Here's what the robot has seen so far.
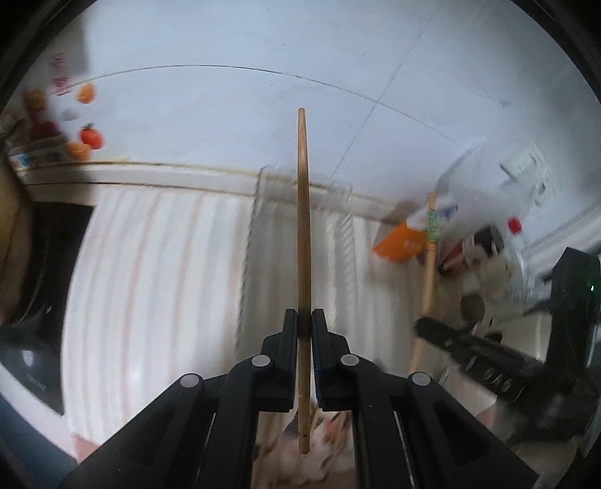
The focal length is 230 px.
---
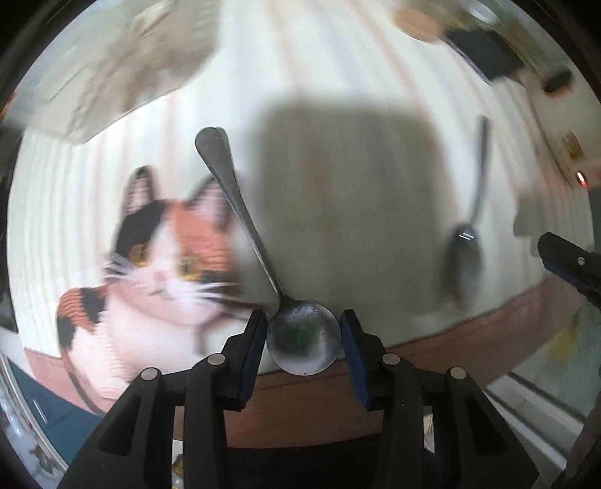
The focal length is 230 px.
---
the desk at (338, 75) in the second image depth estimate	138 mm
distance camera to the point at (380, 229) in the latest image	138 mm
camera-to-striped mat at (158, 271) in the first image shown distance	315 mm
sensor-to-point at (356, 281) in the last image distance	138 mm
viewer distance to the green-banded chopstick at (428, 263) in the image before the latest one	292 mm
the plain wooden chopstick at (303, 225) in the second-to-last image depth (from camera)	132 mm
